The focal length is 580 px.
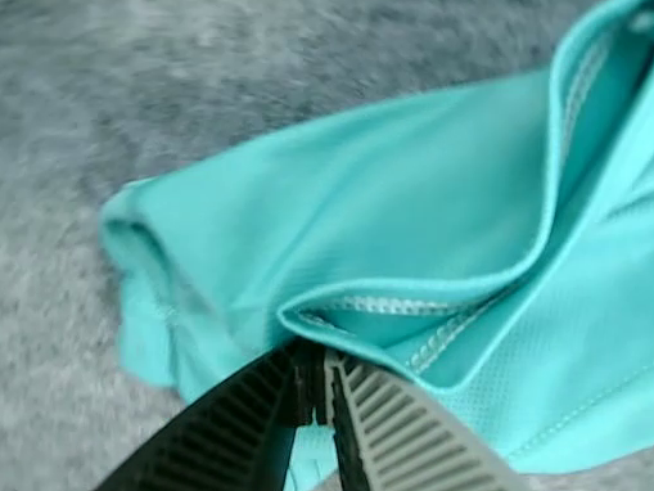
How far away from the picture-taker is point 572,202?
0.408ft

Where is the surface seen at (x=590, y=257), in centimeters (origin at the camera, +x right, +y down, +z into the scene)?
(6.0, 0.3, 13.1)

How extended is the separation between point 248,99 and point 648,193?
98 mm

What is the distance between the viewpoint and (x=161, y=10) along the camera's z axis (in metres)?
0.149

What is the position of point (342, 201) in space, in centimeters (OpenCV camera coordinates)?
(0.3, -0.9, 12.5)

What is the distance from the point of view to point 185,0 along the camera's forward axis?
0.148m

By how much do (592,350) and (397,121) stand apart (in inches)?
2.82

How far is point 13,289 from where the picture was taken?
0.176 meters

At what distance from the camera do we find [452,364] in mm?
131

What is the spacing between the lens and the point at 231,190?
12.4 centimetres

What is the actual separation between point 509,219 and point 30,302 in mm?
140

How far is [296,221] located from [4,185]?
94 millimetres

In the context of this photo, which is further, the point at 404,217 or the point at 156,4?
the point at 156,4

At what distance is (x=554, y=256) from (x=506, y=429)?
0.157 feet

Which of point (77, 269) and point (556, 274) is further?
point (77, 269)

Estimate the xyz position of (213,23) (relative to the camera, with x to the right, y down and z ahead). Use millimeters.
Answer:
(-28, -55, 149)

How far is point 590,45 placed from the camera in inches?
4.50

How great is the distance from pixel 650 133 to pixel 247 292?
0.293ft

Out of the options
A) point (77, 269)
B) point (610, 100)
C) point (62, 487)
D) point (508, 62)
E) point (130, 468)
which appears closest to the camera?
point (130, 468)

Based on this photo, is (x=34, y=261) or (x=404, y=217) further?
(x=34, y=261)

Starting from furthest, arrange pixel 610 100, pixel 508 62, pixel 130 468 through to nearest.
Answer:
pixel 508 62
pixel 610 100
pixel 130 468

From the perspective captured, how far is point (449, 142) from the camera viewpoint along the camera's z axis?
0.125 meters

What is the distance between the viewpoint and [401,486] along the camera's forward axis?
0.269ft
